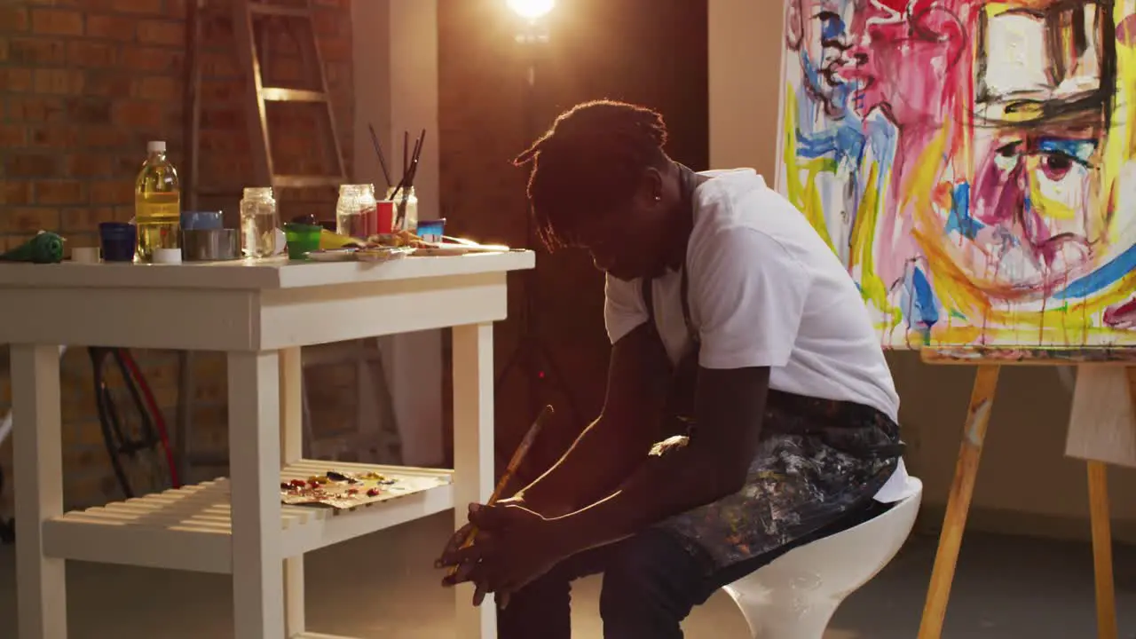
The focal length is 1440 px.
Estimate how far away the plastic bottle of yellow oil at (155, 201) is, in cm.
228.1
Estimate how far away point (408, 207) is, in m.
2.629
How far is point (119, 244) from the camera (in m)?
2.250
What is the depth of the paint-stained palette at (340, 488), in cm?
241.6
